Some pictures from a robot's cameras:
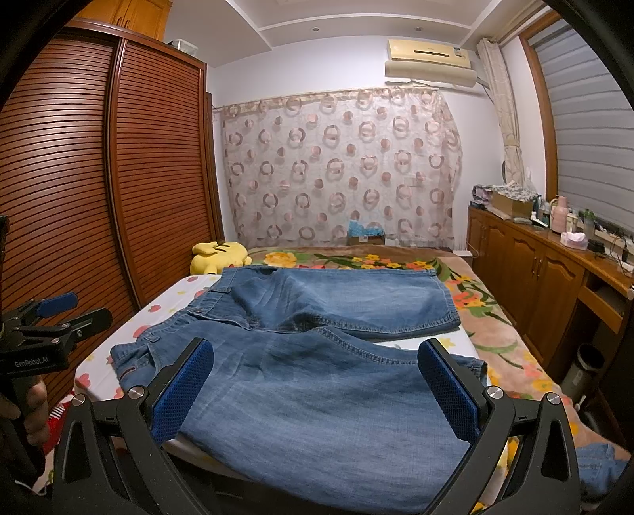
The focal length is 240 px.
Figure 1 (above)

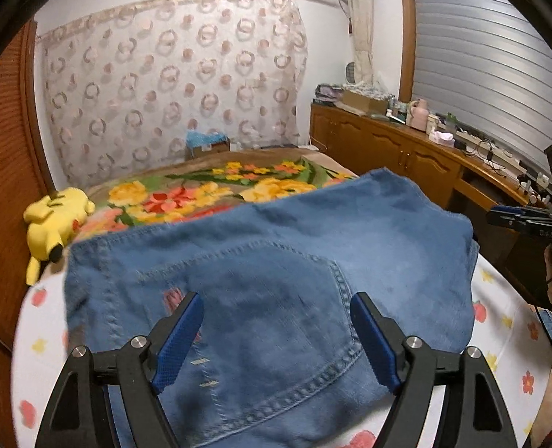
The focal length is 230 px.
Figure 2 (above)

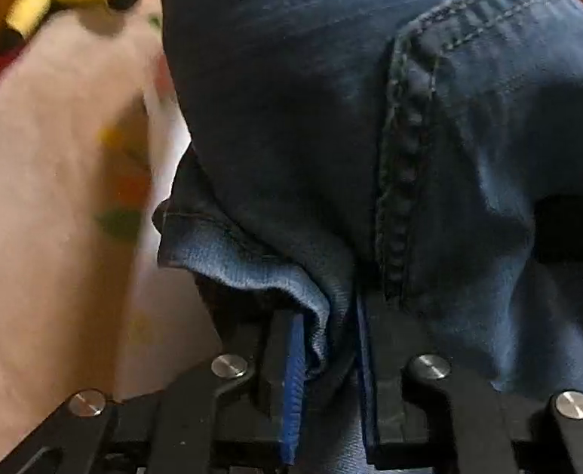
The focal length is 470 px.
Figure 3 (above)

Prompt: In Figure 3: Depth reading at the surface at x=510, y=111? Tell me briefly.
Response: 0.09 meters or so.

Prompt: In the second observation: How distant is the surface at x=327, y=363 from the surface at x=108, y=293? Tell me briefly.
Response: My estimate is 0.19 meters.

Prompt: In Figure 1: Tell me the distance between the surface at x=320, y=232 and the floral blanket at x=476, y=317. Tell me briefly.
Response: Best guess: 1.75 meters.

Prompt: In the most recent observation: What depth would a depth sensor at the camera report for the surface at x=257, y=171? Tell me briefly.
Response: 0.10 meters, roughly.

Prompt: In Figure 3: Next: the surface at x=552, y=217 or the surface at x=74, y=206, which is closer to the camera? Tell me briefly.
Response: That's the surface at x=552, y=217.

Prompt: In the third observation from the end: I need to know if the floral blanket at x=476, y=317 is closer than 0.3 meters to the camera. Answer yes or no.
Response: No.

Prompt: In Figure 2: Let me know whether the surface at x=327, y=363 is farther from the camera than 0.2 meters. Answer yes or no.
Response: No.

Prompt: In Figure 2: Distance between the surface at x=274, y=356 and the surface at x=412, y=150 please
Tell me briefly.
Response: Around 1.42 meters.

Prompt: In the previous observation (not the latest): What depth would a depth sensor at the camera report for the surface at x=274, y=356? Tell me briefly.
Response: Its depth is about 0.15 meters.

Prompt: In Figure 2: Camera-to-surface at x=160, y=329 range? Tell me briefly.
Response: Depth: 0.07 meters.

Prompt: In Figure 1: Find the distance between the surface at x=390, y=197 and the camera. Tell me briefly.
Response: Roughly 2.00 meters from the viewpoint.

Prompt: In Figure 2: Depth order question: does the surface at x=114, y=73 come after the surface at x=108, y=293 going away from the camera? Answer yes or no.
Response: Yes.

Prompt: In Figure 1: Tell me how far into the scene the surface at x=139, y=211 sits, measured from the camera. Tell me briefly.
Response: About 0.89 meters from the camera.

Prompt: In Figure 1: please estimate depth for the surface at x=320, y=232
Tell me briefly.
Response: Maybe 2.24 meters.

